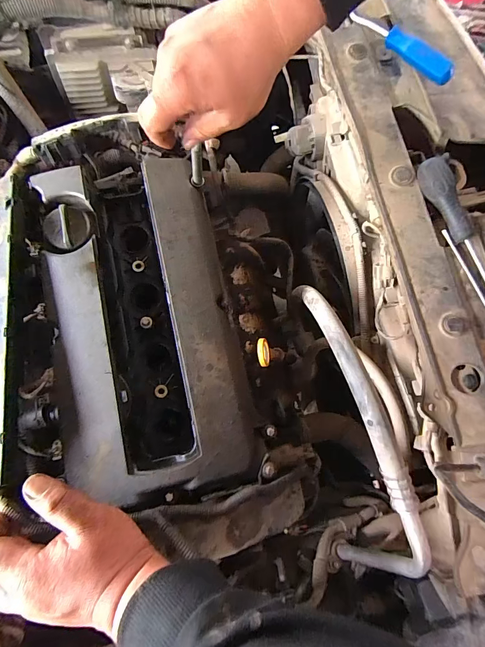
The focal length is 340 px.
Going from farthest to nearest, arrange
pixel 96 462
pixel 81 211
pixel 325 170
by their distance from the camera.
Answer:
pixel 325 170 > pixel 81 211 > pixel 96 462

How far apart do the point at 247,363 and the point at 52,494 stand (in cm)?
31.3

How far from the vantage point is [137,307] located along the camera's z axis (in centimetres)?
46.1

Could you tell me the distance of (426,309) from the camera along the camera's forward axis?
0.388 meters

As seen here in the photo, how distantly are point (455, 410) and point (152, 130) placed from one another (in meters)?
0.416

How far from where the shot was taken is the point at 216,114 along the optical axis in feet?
1.031

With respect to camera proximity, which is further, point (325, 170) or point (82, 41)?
point (325, 170)

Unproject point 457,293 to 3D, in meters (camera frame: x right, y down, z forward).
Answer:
(0.244, -0.034, 0.389)

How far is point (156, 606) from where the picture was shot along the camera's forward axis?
0.251 meters

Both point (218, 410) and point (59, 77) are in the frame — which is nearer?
point (218, 410)

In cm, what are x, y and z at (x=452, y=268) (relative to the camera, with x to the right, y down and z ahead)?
(24.3, -6.3, 39.7)

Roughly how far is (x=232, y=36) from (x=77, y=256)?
10.54 inches

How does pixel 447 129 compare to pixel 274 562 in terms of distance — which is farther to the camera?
pixel 274 562

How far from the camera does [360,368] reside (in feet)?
1.193

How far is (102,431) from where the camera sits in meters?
0.357

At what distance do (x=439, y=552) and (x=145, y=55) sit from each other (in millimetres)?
780

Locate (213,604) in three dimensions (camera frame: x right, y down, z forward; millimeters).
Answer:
(-20, 199, 242)

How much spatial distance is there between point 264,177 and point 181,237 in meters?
0.283

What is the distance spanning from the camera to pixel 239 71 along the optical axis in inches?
11.17

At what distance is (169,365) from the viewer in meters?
0.447

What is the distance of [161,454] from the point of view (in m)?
0.420

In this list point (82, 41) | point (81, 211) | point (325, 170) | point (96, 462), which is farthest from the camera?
point (325, 170)

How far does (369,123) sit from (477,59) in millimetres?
181
